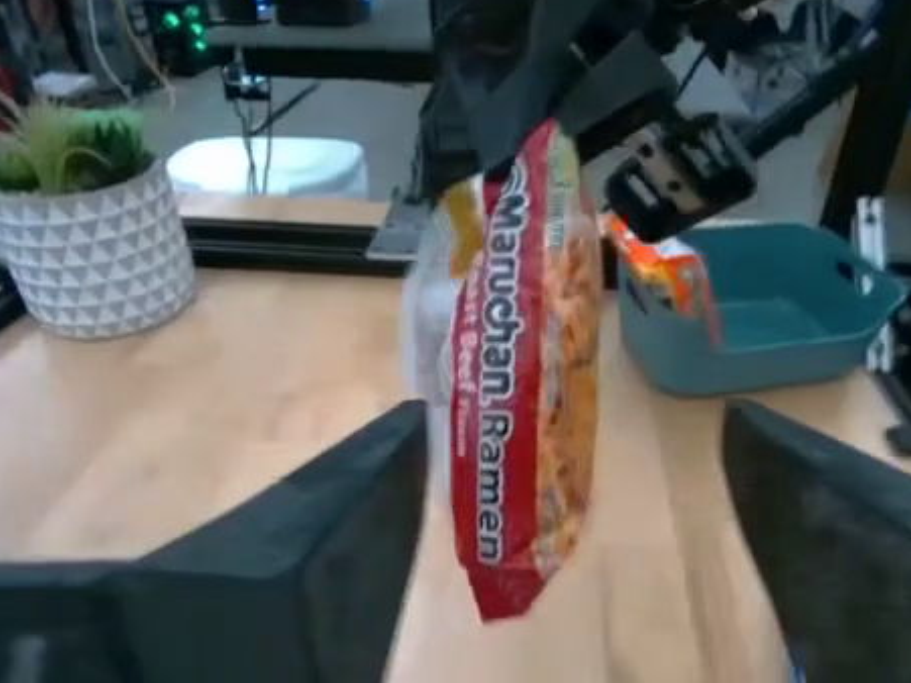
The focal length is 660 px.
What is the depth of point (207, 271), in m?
0.631
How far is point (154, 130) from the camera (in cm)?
335.1
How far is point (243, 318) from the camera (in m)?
0.569
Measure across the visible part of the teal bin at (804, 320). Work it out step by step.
Physical size ≈ 21.4 cm
Edge pixels: (620, 320), (906, 292)
Size in the image = sqrt((906 - 620)^2 + (320 - 292)^2) = 287 px
